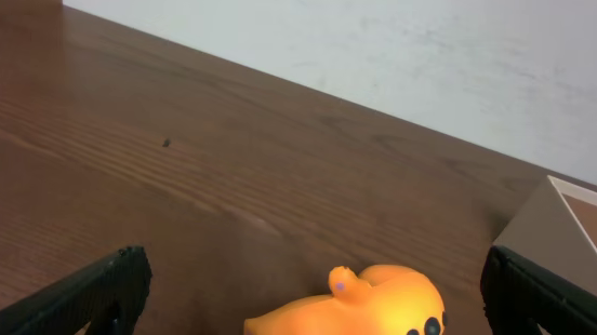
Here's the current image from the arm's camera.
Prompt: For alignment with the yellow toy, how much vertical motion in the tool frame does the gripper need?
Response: down by 10.8 cm

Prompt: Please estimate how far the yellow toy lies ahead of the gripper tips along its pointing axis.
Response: roughly 7.6 cm

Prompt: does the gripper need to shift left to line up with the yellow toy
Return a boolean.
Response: false

